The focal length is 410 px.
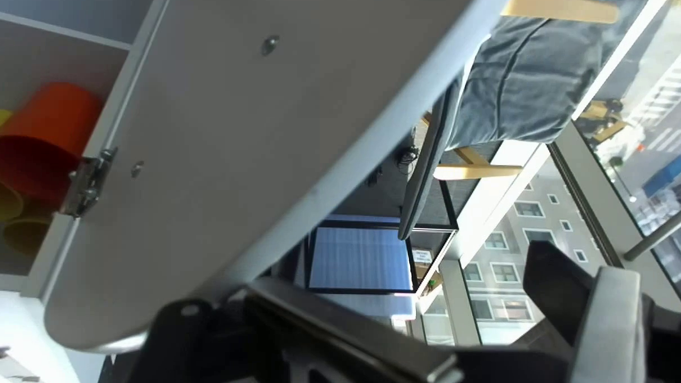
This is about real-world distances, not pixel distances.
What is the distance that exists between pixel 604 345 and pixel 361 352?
5.2 cm

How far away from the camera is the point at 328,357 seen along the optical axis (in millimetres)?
84

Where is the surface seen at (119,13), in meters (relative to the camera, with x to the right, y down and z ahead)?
(-0.306, -0.246, 0.573)

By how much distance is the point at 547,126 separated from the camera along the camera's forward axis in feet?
4.796

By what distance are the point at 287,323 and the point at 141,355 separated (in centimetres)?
3.1

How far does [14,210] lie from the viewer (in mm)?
360

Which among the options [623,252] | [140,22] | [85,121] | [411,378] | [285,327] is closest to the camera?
[411,378]

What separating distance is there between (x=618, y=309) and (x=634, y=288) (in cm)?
1.4

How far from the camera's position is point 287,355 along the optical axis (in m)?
0.098

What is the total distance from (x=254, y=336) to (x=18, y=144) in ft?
1.124

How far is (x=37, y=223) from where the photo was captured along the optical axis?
388mm

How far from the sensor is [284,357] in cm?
10.4

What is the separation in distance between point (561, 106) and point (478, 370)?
1.540 meters

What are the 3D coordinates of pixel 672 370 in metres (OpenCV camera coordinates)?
(0.091, 0.049, 0.113)

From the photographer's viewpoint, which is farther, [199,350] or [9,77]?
[9,77]

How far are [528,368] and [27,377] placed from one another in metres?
0.363

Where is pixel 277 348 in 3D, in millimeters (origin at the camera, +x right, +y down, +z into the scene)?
(-16, 40, 104)

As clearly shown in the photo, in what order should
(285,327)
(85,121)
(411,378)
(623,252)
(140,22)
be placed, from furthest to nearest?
1. (623,252)
2. (140,22)
3. (85,121)
4. (285,327)
5. (411,378)

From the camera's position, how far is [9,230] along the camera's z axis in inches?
15.00

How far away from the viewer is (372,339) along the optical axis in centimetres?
8.5

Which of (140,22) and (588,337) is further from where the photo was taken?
(140,22)

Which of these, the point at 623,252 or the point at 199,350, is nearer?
the point at 199,350

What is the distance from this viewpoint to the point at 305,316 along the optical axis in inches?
3.66
